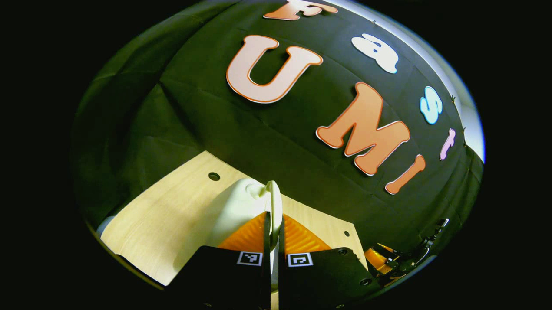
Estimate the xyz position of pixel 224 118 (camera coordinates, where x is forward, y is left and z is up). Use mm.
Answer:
(554, 223, 180)

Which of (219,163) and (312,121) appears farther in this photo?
(219,163)

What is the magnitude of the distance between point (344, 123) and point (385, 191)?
0.530 meters

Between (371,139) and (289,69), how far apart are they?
0.448m

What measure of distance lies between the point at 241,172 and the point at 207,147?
0.757 ft

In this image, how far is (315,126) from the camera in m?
0.506

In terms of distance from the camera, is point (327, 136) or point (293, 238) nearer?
point (293, 238)

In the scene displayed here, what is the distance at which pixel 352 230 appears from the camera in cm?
77.4

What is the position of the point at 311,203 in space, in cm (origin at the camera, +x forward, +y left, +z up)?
(72.2, -20.1, -31.0)

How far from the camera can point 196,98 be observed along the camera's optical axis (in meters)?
0.519

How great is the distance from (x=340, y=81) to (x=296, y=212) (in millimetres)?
754

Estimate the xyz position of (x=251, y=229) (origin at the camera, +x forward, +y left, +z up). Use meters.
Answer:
(0.101, 0.021, -0.072)

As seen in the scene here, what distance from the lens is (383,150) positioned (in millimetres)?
483

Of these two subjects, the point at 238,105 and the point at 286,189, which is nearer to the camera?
the point at 238,105

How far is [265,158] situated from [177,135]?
522 mm

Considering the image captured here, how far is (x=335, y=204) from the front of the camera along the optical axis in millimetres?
696

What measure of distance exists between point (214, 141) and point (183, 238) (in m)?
0.505

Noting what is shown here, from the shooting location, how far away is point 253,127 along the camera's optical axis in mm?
555

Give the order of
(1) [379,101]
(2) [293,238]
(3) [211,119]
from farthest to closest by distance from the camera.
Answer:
(3) [211,119]
(1) [379,101]
(2) [293,238]

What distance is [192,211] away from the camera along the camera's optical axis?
1.274ft

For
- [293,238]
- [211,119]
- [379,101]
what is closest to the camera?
[293,238]

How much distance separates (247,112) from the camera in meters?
0.525

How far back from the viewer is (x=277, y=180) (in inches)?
26.61
